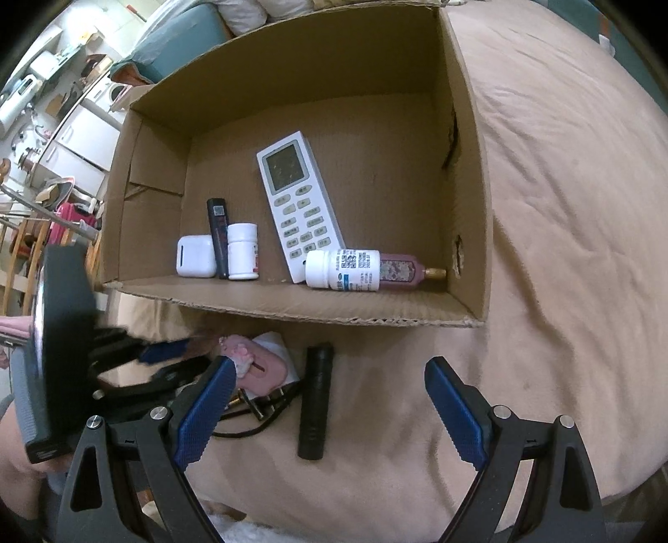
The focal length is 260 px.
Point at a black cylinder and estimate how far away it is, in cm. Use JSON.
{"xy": [316, 401], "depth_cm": 16.8}
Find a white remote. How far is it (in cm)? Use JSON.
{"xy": [299, 201], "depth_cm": 18.4}
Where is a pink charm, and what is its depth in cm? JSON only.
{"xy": [259, 364], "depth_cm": 15.9}
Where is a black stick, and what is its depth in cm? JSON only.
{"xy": [218, 234], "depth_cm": 21.4}
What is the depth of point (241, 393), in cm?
18.9
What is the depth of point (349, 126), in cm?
18.6
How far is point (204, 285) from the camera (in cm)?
18.2
